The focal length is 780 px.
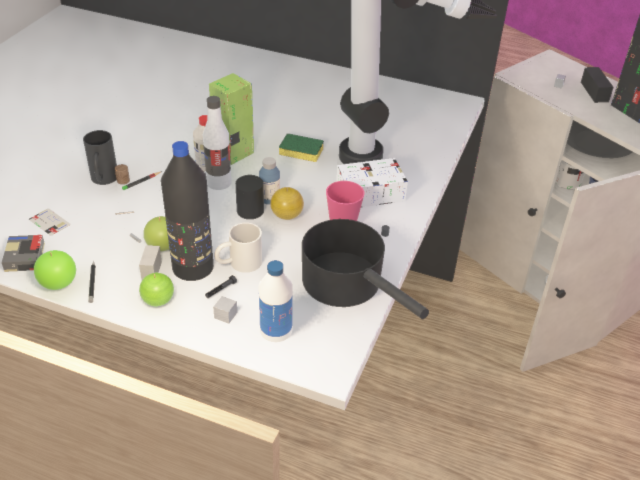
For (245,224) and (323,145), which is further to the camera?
(323,145)

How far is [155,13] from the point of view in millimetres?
2469

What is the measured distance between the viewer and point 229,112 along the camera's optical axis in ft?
6.048

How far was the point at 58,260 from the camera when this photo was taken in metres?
1.559

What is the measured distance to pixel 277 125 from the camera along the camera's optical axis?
2083 mm

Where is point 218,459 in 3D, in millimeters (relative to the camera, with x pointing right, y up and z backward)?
(-134, -290, -1032)

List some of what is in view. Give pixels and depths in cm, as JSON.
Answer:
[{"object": "cup", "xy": [344, 195], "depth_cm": 177.6}, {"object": "box", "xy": [22, 252], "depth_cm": 164.0}]

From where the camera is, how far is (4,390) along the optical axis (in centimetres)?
114.3

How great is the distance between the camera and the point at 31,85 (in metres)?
2.199

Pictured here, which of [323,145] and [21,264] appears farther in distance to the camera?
[323,145]

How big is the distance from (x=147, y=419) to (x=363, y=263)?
744 millimetres

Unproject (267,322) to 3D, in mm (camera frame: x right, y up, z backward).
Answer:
(-99, -156, -1479)

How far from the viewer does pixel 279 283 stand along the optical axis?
4.681ft

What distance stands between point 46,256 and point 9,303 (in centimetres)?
111.5

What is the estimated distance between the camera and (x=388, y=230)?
1.745 meters

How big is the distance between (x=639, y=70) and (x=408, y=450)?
122.2 cm

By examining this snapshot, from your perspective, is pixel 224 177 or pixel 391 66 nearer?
pixel 224 177

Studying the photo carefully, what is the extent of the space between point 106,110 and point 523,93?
1.193 metres
